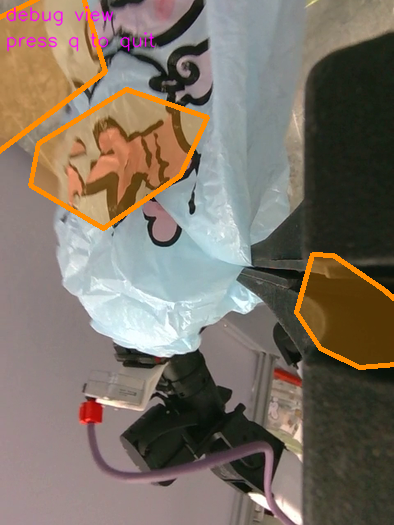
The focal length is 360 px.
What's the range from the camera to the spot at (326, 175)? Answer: Around 3 cm
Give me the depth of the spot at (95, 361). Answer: Around 60 cm
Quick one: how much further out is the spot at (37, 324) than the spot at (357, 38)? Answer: Around 22 cm
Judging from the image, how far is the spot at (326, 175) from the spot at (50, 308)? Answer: Around 59 cm
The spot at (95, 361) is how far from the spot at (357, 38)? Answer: Around 56 cm
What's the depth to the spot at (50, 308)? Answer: Around 56 cm
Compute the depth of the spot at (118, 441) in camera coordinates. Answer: Around 59 cm
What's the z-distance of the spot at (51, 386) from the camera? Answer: Around 54 cm
